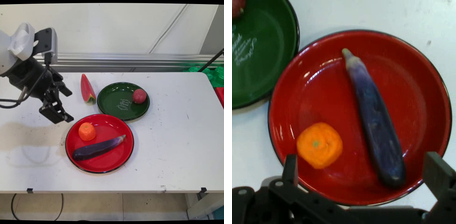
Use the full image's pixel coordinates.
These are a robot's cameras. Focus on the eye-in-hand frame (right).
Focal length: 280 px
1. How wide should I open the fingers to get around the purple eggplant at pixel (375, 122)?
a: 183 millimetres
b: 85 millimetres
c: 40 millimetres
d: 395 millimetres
c
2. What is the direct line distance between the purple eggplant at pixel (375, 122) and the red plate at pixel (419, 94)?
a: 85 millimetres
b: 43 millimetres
a
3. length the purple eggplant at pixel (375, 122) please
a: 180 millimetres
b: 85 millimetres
a
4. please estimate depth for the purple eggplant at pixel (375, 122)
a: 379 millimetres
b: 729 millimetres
a
